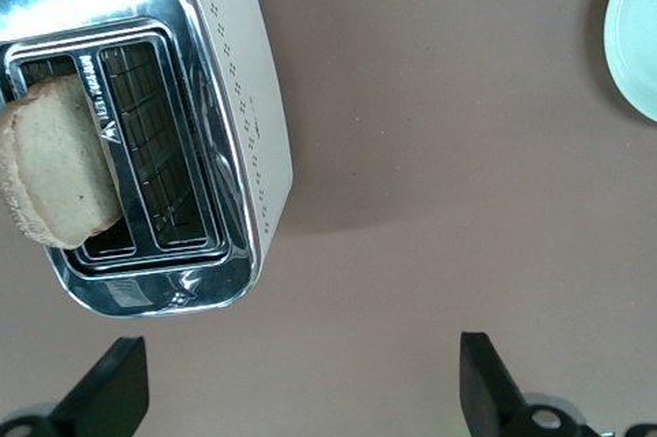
Were the photo reflected across its vertical midline, where would the toaster end up, left or right? Return JSON.
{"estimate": "right"}
Would shoving the toaster leftward bring it closer to the middle of the picture? Return JSON.
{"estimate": "no"}
